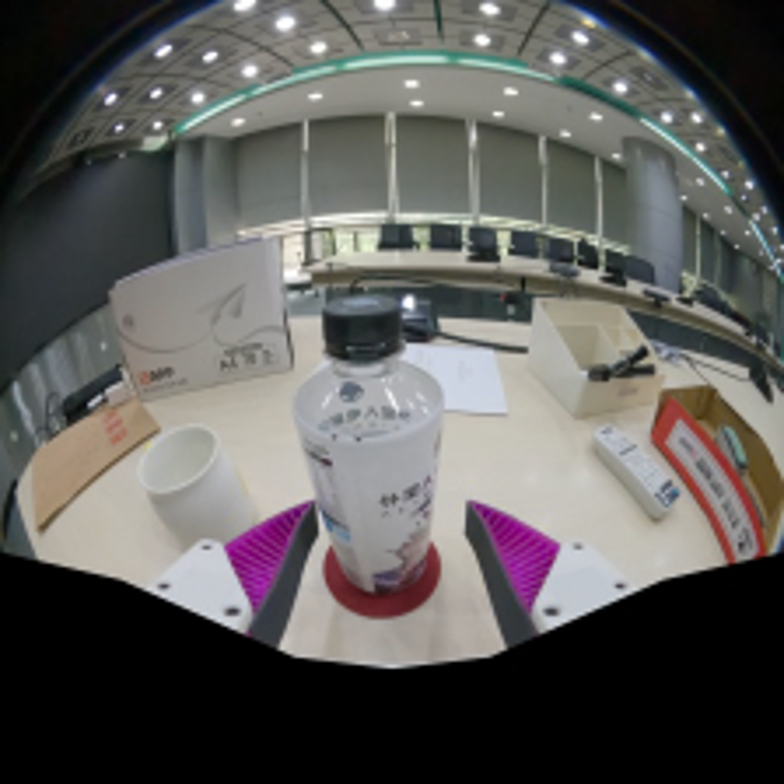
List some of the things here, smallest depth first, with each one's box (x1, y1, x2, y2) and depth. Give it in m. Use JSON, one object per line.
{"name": "white power strip", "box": [147, 539, 252, 634], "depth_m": 0.067}
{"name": "plastic bottle", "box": [294, 294, 444, 595], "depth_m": 0.111}
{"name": "red round coaster", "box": [322, 542, 441, 620], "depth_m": 0.176}
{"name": "white cup", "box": [136, 424, 259, 546], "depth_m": 0.229}
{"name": "white cardboard box", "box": [108, 238, 294, 399], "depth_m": 0.394}
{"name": "beige open box", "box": [528, 298, 665, 416], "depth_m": 0.420}
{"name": "white paper sheet", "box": [402, 343, 508, 416], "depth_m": 0.456}
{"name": "black office chair", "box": [508, 231, 539, 259], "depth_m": 4.063}
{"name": "black office chair", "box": [546, 238, 574, 262], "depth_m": 4.079}
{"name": "black office chair", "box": [430, 224, 462, 252], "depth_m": 4.131}
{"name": "black office chair", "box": [378, 224, 420, 252], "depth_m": 4.198}
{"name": "black office chair", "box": [578, 238, 598, 270], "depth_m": 4.319}
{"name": "black office chair", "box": [469, 228, 500, 262], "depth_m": 4.378}

